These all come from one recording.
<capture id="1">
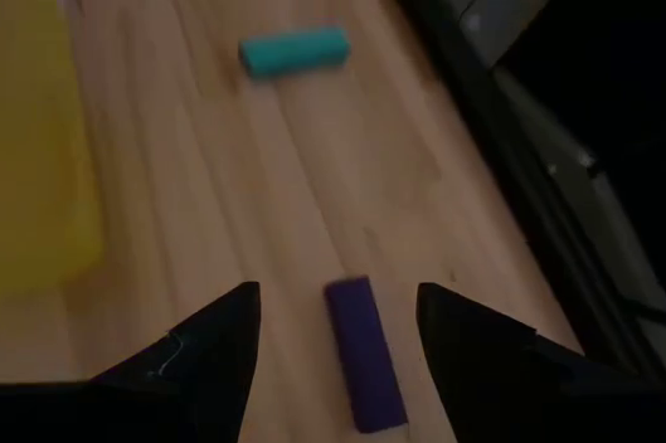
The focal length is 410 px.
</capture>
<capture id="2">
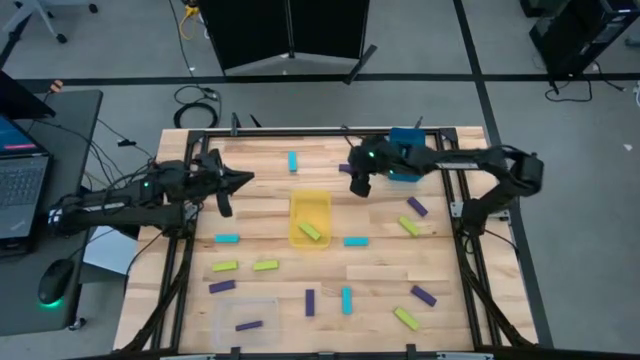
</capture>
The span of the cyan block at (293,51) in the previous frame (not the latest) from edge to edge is 1 inch.
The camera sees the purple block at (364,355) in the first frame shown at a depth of 8 inches.
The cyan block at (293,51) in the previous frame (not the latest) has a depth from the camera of 11 inches.
